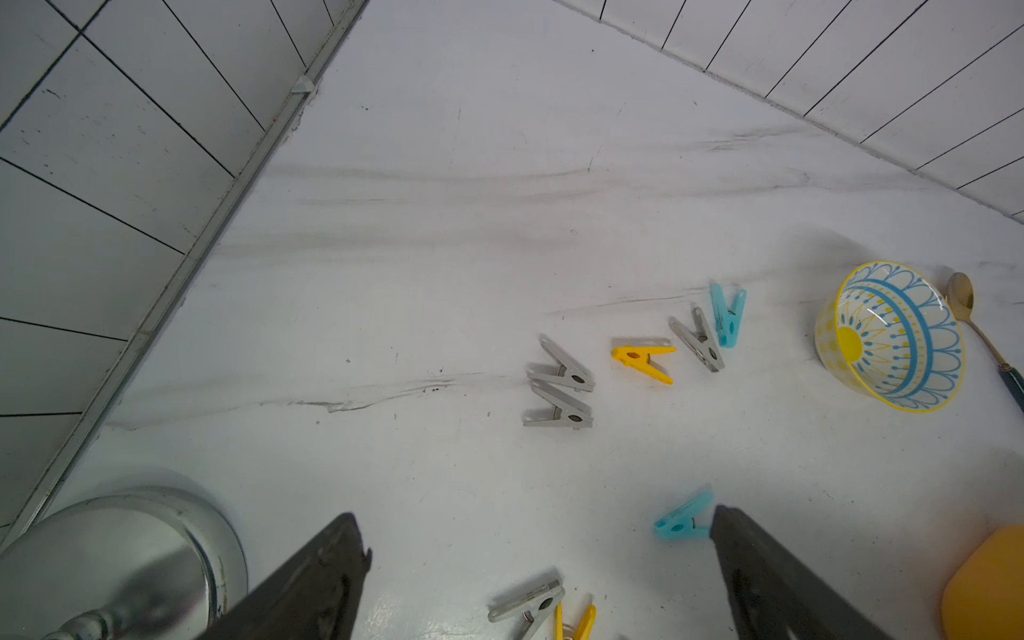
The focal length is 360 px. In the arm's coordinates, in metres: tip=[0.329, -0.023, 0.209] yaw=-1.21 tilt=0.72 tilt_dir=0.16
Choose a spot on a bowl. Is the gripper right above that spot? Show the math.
Bowl: pixel (886, 338)
Going straight down, the gripper lands at: (484, 449)
Gap right in the image ≈ 0.376 m
Gap up in the image ≈ 0.090 m
Image right, in the arm's axes = (cos(yaw), sin(yaw)) = (cos(-1.21), sin(-1.21)) = (0.353, -0.936)
Image up, in the arm's axes = (-sin(yaw), cos(yaw)) = (0.936, 0.353)
Move = gap right × image right + gap up × image up = 0.376 × (0.353, -0.936) + 0.090 × (0.936, 0.353) = (0.217, -0.320) m
Goal = tip + move = (0.329, -0.023) + (0.217, -0.320) = (0.546, -0.343) m
Length of the move = √(0.217² + (-0.320)²) = 0.387 m
Lined up (within 0.02 m)? 0.387 ≥ 0.02, so no
